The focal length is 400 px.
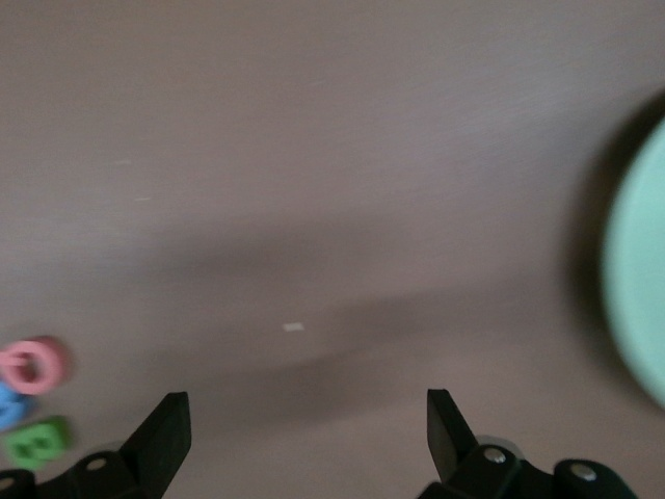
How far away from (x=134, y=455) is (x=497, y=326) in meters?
0.183

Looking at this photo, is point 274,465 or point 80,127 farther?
point 274,465

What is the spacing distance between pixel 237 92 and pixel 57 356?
7.15 inches

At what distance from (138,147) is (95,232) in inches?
2.13

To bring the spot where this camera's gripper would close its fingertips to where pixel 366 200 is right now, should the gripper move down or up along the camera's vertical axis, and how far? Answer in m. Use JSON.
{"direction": "up", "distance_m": 0.087}

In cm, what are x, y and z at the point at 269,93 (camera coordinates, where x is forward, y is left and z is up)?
(20.9, 3.4, 8.2)

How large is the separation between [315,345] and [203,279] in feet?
0.239

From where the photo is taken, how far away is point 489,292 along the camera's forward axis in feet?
0.718

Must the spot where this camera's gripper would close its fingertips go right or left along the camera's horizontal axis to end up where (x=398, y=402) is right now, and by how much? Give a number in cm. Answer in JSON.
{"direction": "right", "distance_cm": 4.7}

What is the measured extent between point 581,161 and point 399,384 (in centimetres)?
15.4

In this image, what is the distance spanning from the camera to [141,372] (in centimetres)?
23.3

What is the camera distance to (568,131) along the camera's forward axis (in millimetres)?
205

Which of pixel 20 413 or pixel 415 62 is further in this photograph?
pixel 20 413

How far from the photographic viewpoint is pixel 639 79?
0.201 metres

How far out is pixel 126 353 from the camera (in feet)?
0.761

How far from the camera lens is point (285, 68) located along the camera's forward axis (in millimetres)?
207

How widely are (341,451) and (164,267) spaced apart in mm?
148

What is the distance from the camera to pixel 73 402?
0.779 feet

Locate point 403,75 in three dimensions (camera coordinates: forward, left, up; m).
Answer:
(0.205, -0.035, 0.090)

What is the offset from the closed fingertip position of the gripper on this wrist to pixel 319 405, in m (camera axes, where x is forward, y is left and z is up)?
(0.068, -0.002, -0.030)

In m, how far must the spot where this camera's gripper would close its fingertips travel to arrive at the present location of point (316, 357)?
0.064

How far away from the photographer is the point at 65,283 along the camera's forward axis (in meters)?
0.227

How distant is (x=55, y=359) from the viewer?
22.8 centimetres

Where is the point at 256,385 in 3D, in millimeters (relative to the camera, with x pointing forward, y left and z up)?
(232, 46, -77)
